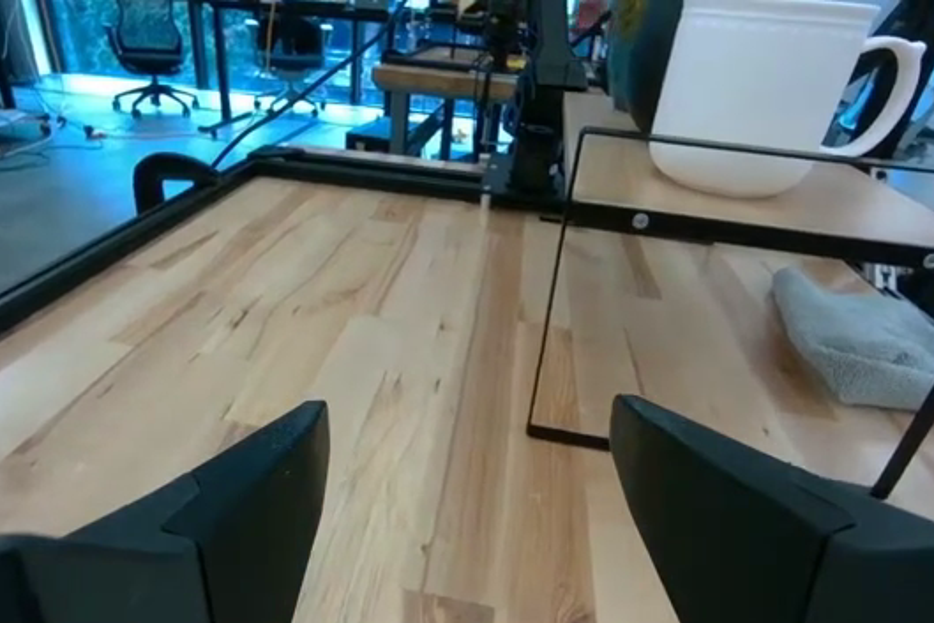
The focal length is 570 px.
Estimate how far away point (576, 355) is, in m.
0.442
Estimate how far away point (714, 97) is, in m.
0.292
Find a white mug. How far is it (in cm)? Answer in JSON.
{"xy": [765, 52], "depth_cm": 27.3}
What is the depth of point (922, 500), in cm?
33.1
